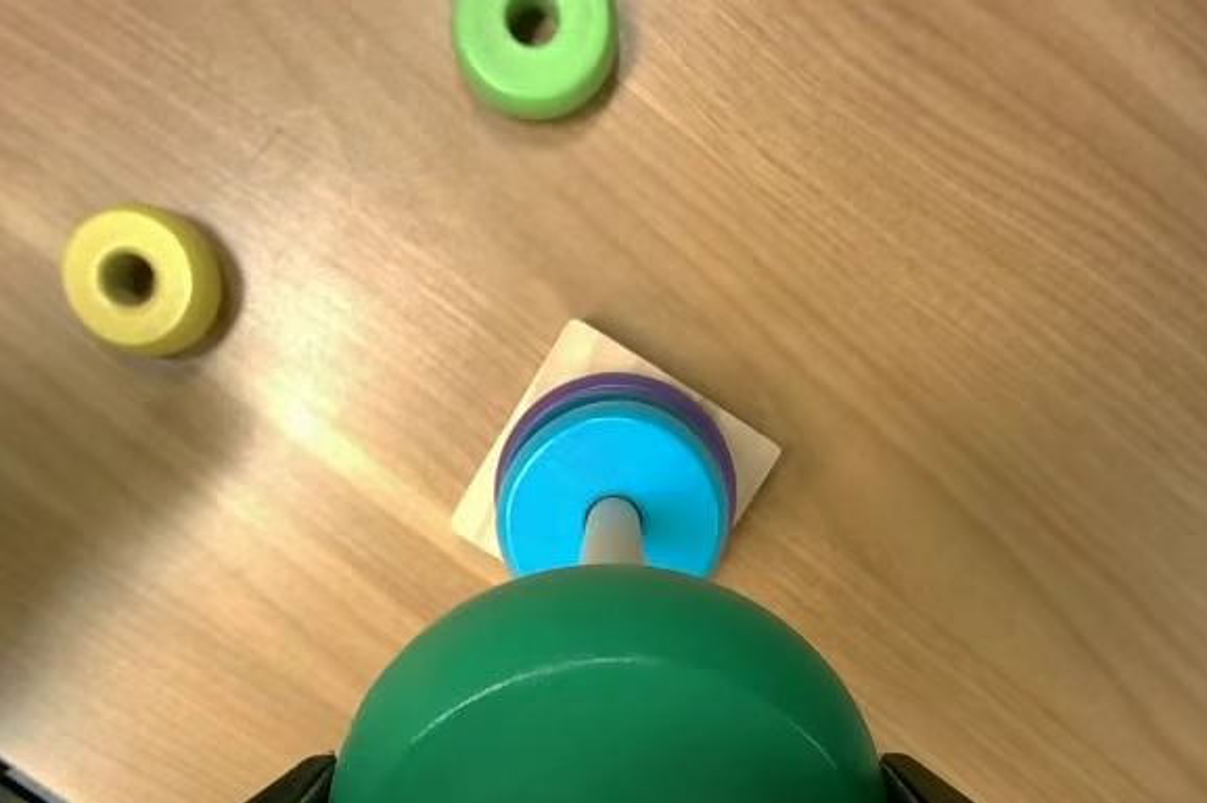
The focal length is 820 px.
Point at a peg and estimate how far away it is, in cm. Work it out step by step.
Position in the image: (611, 536)
Edge pixels: (585, 529), (642, 531)
Span in pixels = sqrt((642 - 585)^2 + (531 - 529)^2) = 57 px
True span ≈ 1.3 cm
Depth = focal length * true span / span in pixels = 820 * 1.3 / 57 = 18.7 cm
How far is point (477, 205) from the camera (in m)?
0.28
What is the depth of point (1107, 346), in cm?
28.8
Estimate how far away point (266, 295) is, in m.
0.28
